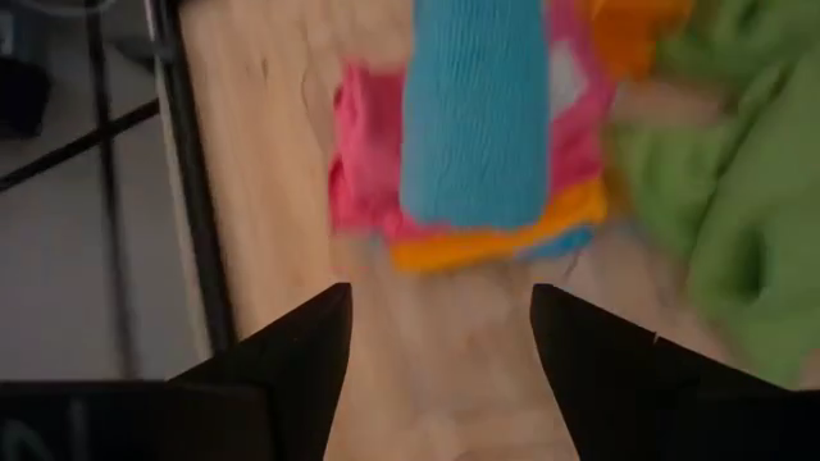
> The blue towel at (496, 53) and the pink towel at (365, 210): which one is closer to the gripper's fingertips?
The blue towel
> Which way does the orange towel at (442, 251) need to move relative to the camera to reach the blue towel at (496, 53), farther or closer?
Closer
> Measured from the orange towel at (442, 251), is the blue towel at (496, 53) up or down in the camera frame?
Up
